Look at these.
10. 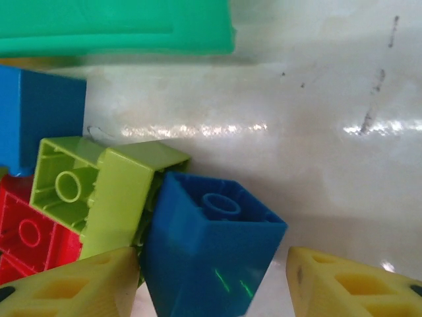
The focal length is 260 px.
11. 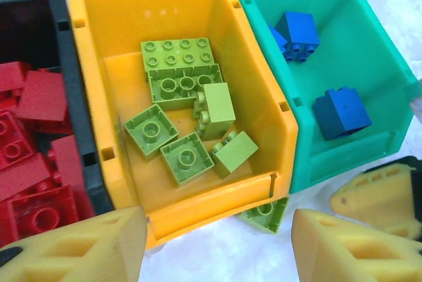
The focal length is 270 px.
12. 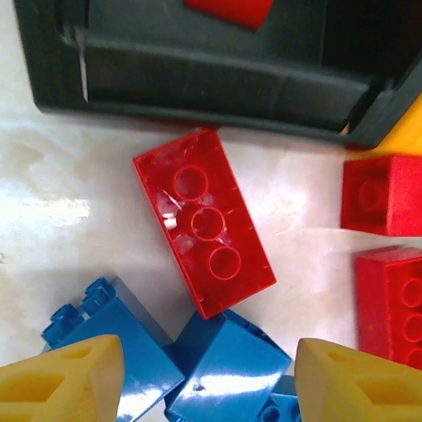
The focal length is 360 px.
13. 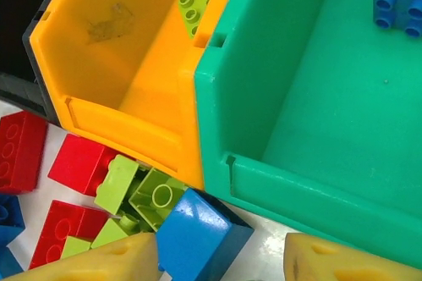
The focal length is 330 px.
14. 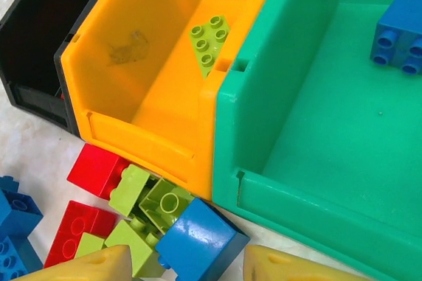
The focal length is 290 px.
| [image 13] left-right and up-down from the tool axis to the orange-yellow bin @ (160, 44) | 0.045 m left / 0.016 m up |
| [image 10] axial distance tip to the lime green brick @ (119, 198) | 0.006 m |
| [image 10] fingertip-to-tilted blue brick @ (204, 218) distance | 0.030 m |
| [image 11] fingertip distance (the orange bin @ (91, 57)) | 0.129 m |
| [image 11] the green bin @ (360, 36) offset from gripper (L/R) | 0.128 m right |
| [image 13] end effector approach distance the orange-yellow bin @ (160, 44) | 0.190 m |
